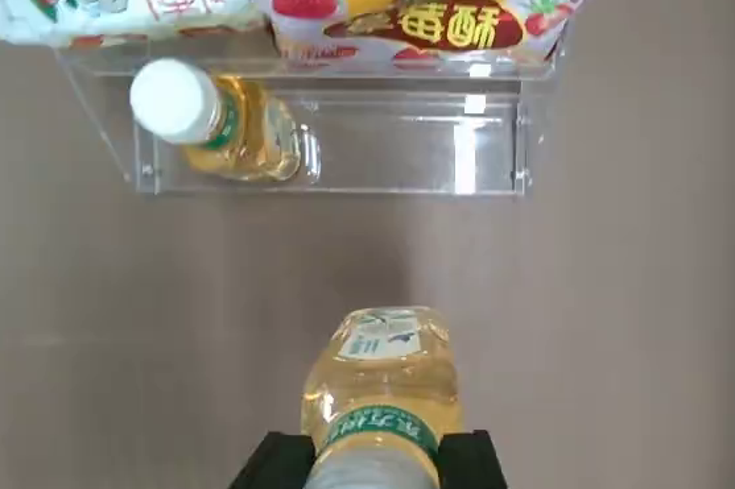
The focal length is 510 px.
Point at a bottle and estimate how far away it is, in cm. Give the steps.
Location: (235, 132)
Edge pixels: (202, 171), (229, 76)
Size in pixels = sqrt((229 - 202)**2 + (171 - 76)**2) = 99 px
True size ~ 6.2 cm
Distance from the camera = focal length * true size / size in pixels = 510 * 6.2 / 99 = 31.9 cm
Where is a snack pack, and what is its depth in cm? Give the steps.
Location: (363, 16)
Edge pixels: (271, 18), (568, 18)
Size in pixels = 568 - 271 = 297 px
True size ~ 15.2 cm
Distance from the camera = focal length * true size / size in pixels = 510 * 15.2 / 297 = 26.1 cm
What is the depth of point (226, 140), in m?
0.302
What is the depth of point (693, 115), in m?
0.416
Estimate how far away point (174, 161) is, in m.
0.421
